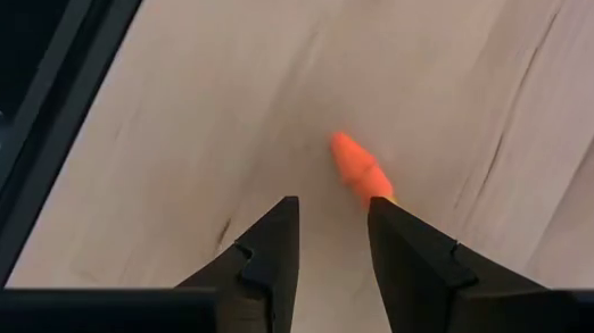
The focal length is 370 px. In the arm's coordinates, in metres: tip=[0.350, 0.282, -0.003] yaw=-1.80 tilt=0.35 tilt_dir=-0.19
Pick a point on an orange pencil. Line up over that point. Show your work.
Orange pencil: at (362, 168)
Going straight down, the gripper lands at: (337, 206)
Gap right in the picture ≈ 0.007 m
Gap up in the picture ≈ 0.012 m
Picture right, in the arm's axes = (cos(yaw), sin(yaw)) = (cos(-1.80), sin(-1.80)) = (-0.227, -0.974)
Picture up, in the arm's axes = (-sin(yaw), cos(yaw)) = (0.974, -0.227)
Move = gap right · picture right + gap up · picture up = 0.007 · (-0.227, -0.974) + 0.012 · (0.974, -0.227) = (0.010, -0.010) m
Target = tip + move = (0.350, 0.282) + (0.010, -0.010) = (0.360, 0.272) m
Length of the move = √(0.010² + (-0.010)²) = 0.014 m
Already lined up (within 0.02 m)? 0.014 < 0.02, so yes
